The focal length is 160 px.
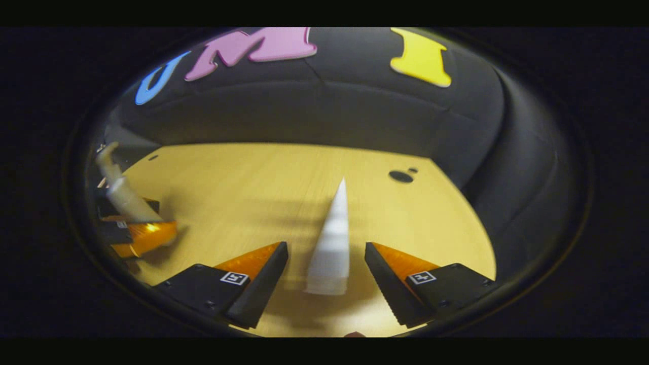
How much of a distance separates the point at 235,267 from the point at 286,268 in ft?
0.203

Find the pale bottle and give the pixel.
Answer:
[119, 192]

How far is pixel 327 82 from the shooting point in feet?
0.880

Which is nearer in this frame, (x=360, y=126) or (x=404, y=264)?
(x=404, y=264)

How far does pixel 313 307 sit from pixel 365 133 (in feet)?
1.436

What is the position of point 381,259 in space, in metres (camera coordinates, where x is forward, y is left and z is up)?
(0.106, -0.045, -0.059)

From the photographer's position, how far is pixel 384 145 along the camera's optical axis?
404 mm

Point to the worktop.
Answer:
[243, 187]

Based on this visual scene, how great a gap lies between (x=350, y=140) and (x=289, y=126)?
0.184 meters

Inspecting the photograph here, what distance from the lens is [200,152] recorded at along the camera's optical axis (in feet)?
1.297

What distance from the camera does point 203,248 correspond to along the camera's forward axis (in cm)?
13.1

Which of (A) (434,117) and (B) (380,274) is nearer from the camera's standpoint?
(B) (380,274)

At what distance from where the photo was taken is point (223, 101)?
0.986 feet

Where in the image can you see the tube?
(332, 248)

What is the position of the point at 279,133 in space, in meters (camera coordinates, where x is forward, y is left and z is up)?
(0.415, 0.137, 0.212)

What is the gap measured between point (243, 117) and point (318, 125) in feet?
0.812

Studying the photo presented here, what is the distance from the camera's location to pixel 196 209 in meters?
0.182

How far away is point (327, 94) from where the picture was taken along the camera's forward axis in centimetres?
29.9

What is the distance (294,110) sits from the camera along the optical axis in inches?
13.70

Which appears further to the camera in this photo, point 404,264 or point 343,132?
point 343,132
